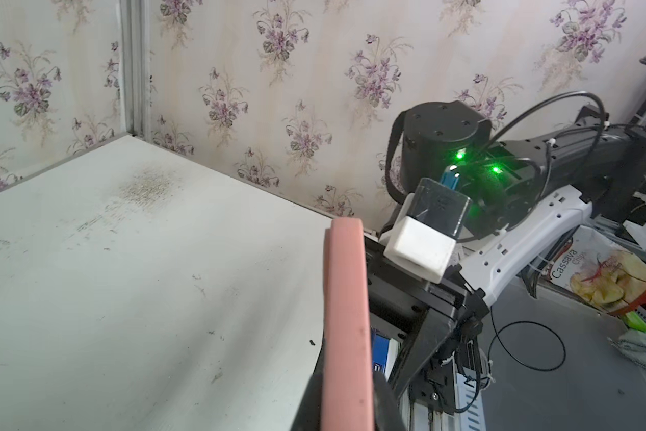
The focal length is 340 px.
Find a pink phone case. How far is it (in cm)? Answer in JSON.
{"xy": [346, 421], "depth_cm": 7.0}
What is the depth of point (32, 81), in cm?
62.2
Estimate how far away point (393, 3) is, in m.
0.671
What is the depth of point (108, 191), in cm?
65.3
